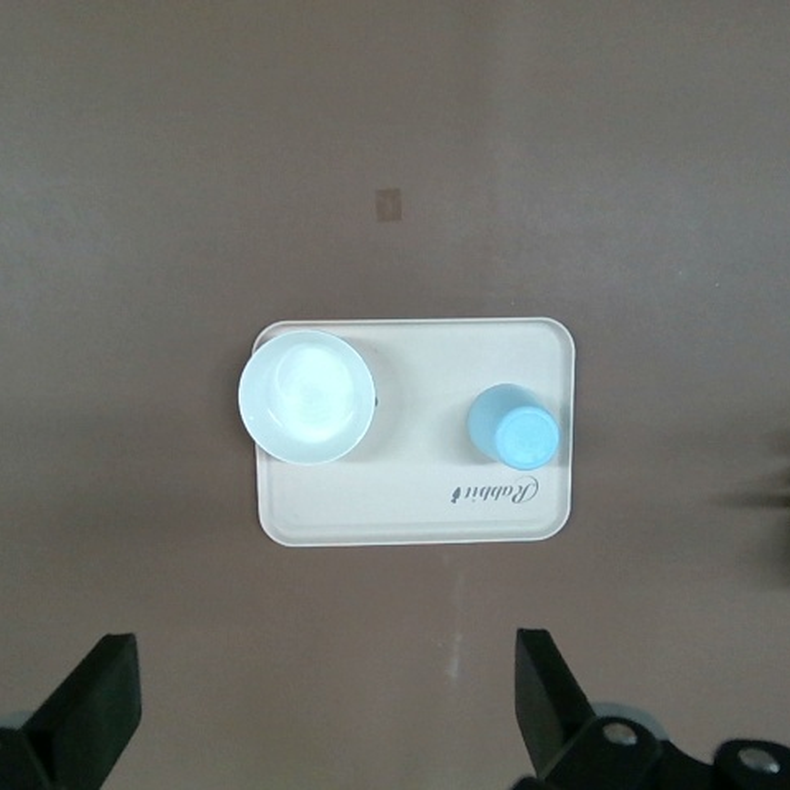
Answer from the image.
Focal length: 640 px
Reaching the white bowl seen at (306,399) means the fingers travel 2 in left, 1 in up and 17 in forward.
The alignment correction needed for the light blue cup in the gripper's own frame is 5 in right and 0 in up.
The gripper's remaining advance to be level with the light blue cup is 15 in.
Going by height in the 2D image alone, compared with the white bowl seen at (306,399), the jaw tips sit lower.
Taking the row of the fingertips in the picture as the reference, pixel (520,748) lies below it.
